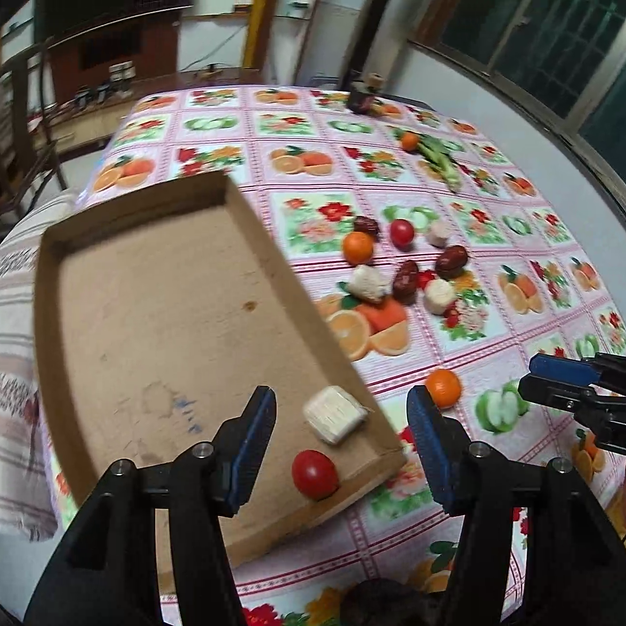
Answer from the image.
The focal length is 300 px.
- the white chunk breadth: 1.4 inches.
- the white chunk near (334, 421) to the red tomato near (314, 474) dist: 1.5 inches.
- the red tomato depth value: 6.6 inches.
